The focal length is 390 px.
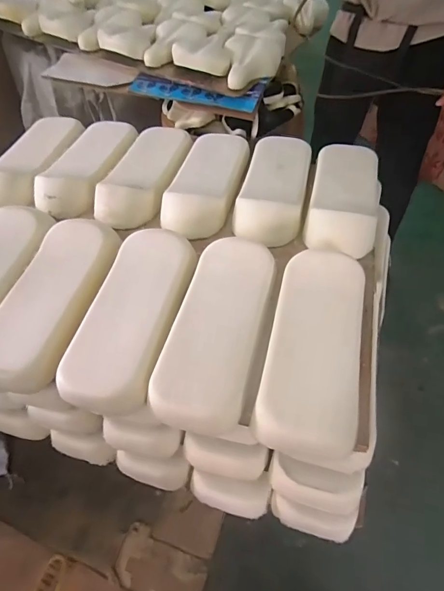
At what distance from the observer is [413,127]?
1.198 meters

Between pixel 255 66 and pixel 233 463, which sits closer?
pixel 233 463

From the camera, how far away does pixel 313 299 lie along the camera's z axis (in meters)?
0.713

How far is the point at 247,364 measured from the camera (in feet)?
2.106

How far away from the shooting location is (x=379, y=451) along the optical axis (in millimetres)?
1209

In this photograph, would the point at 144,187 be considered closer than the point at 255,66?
Yes

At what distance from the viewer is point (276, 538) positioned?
1.118 metres

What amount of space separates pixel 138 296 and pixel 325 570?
3.022 ft

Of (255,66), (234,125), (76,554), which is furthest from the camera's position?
(234,125)

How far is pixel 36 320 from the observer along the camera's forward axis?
28.54 inches

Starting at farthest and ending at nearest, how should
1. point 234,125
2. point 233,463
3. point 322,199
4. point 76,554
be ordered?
point 234,125 > point 76,554 > point 322,199 > point 233,463

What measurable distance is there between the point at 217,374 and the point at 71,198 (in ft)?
2.044

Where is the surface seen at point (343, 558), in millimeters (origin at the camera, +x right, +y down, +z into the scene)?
(330, 714, 1050)

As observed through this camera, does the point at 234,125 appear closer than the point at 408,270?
Yes

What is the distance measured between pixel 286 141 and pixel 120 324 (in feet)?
2.298

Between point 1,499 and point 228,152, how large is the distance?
49.07 inches

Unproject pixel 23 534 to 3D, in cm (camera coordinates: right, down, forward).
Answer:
(-58.5, 70.8, 114.4)

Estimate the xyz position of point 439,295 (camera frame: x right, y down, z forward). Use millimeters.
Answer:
(881, -1, 1569)

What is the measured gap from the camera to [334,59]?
1136 mm

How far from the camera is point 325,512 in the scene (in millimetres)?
706

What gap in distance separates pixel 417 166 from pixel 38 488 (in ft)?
5.182

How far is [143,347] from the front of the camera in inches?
26.74

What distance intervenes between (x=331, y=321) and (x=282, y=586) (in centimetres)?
85.2
